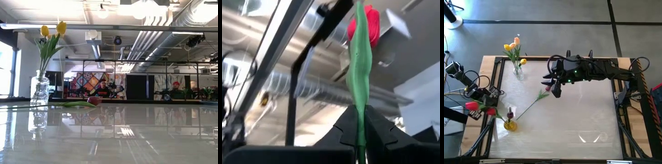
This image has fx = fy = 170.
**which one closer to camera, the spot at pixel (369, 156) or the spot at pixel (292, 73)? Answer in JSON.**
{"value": "spot at pixel (369, 156)"}

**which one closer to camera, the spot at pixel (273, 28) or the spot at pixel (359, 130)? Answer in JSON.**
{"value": "spot at pixel (359, 130)"}

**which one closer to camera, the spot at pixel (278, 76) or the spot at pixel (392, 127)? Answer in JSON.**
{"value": "spot at pixel (392, 127)"}

